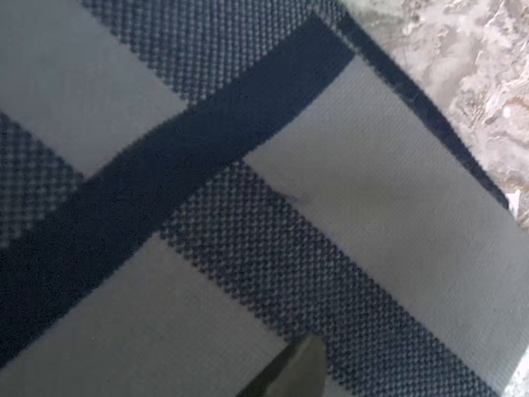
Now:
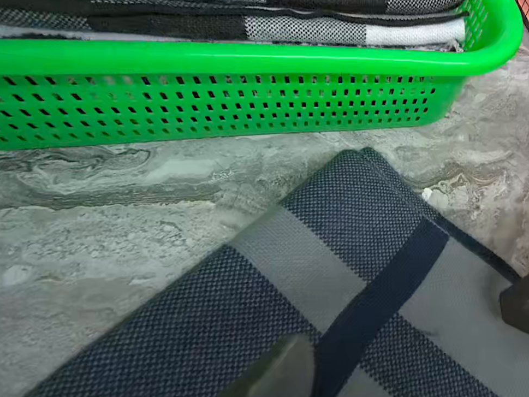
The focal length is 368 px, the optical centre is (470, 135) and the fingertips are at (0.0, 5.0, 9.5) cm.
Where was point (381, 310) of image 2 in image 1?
[212, 153]
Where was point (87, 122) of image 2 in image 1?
out of view
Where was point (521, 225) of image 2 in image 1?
[474, 59]
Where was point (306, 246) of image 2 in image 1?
[46, 12]
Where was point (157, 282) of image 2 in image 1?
out of view
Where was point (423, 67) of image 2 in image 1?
out of view
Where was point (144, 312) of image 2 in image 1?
out of view
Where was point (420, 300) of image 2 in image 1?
[285, 146]
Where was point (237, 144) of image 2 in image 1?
out of view
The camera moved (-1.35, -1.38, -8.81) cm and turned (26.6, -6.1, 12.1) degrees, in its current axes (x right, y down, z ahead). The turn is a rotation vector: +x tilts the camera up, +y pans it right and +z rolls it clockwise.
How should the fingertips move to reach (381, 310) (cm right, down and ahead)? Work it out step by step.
Match in image 1: (212, 153)
Lens distortion: small
With the camera's turn undone = (212, 153) rotated by (-26.6, 6.1, -12.1) degrees = (257, 393)
Disparity in x = 257 − 381 = -124 px
Pixels from centre = 257 − 470 = -213 px
Depth = (focal length × move right − pixels from centre × move ahead) / disparity = (368 × (-1.35) − (-213) × (-8.81)) / (-124) = (-496.8 − 1876.53) / (-124) = -2373.33 / (-124) = 19.1 cm
Right of the camera ≈ -4.6 cm
Down from the camera ≈ 8.5 cm
Offset = (right, down, depth) − fingertips = (-4.6, 8.5, 19.1) − (0.0, 5.0, 9.5) = (-4.6, 3.5, 9.6) cm
Would the fingertips close on that exact spot? no
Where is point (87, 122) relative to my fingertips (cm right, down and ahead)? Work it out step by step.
Match in image 1: out of view, so can't triangulate
Depth ≈ 20.0 cm
Right of the camera = (x − centre x) × depth / focal length = (87 − 470) × 20.0 / 368 = -20.8 cm
Down from the camera = (y − centre y) × depth / focal length = (122 − 135) × 20.0 / 368 = -0.7 cm
Offset = (right, down, depth) − fingertips = (-20.8, -0.7, 20.0) − (0.0, 5.0, 9.5) = (-20.8, -5.7, 10.5) cm
Would the fingertips close on that exact spot? no
